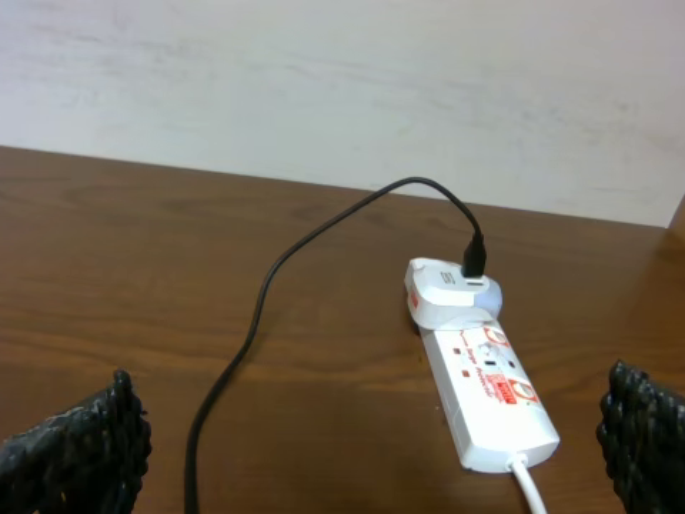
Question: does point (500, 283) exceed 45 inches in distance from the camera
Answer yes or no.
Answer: no

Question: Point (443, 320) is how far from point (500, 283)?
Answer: 6.0 inches

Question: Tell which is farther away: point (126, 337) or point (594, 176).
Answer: point (594, 176)

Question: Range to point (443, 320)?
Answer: 13.3 inches

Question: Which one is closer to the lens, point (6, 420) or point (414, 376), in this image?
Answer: point (6, 420)

